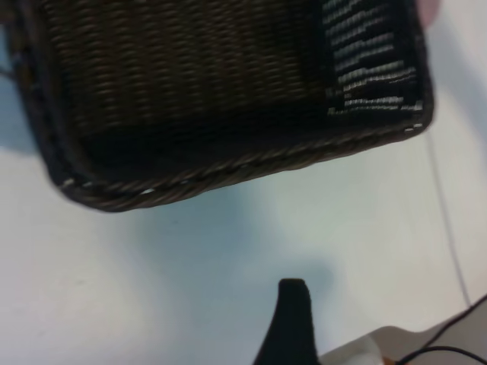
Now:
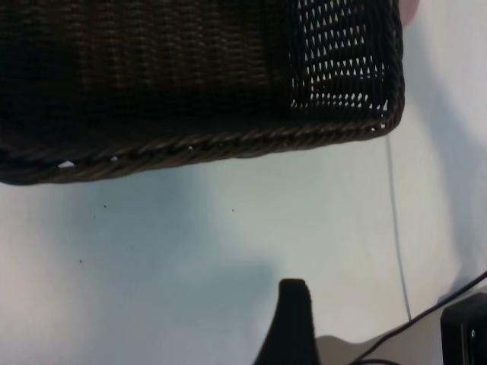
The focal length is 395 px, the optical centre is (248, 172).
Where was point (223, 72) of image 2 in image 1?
[263, 91]
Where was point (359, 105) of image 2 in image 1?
[393, 107]
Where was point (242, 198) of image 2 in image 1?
[292, 204]
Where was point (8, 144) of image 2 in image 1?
[104, 181]
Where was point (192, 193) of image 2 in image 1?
[246, 203]
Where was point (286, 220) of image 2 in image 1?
[335, 221]
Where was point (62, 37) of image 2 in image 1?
[126, 82]
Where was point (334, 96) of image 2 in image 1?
[369, 101]
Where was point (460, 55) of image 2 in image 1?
out of view
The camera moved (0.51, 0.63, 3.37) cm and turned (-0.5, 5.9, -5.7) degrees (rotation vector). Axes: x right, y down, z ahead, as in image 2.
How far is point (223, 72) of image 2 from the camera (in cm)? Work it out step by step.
Same point in image 1: (263, 91)
Lens distortion: small
With the camera's turn undone = (263, 91) rotated by (0.5, -5.9, 5.7) degrees = (231, 87)
Shift in y = 87 - 72 = 15 px
Pixels from centre = 87 - 172 = -85 px
Depth = (focal length * move down - pixels from centre * move ahead) / shift = (395 * 0.63 - (-85) * 3.37) / 15 = (248.85 - (-286.45)) / 15 = 535.3 / 15 = 35.7 cm
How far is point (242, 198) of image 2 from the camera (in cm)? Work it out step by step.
Same point in image 1: (292, 204)
Lens distortion: small
With the camera's turn undone = (292, 204) rotated by (0.5, -5.9, 5.7) degrees = (248, 203)
Shift in x = 248 - 242 = 6 px, too small to triangulate
Depth ~ 36.7 cm
